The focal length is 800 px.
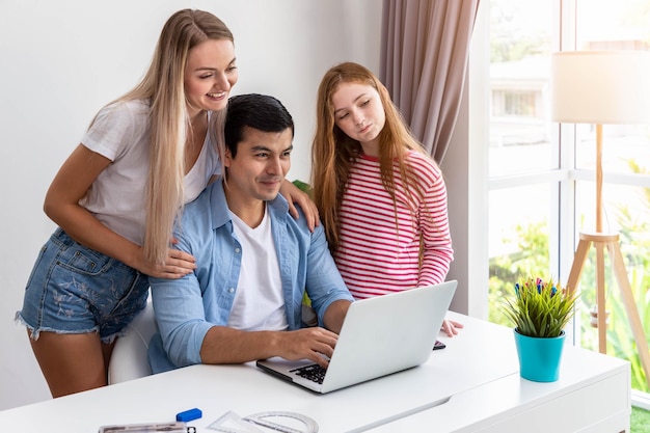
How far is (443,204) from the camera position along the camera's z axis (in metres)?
2.18

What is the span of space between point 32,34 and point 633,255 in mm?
2525

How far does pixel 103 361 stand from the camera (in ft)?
6.87

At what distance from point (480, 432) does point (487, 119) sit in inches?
72.7

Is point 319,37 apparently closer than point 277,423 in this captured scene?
No

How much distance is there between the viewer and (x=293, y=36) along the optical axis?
307cm

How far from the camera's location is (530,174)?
3.57 m

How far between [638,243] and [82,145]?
244 centimetres

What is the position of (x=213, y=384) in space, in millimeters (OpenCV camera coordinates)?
(-230, 347, 1653)

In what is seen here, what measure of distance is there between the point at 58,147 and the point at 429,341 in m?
1.46

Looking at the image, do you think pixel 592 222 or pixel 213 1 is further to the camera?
pixel 592 222

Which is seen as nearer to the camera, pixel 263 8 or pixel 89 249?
pixel 89 249

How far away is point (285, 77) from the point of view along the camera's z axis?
3.06m

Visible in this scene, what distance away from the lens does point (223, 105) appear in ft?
6.38

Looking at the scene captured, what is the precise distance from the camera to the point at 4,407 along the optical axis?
2596 millimetres

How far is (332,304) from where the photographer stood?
2.02m

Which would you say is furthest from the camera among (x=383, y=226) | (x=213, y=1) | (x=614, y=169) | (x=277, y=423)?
(x=614, y=169)

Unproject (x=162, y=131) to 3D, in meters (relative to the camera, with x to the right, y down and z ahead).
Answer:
(-0.38, -0.20, 1.88)

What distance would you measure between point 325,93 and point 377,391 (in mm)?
860

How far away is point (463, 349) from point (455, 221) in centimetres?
136

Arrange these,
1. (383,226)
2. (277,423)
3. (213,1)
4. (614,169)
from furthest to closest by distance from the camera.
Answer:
(614,169)
(213,1)
(383,226)
(277,423)

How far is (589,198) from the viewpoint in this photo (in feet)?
12.0

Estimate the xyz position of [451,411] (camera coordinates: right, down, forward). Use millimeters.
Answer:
(241, 374, 1534)
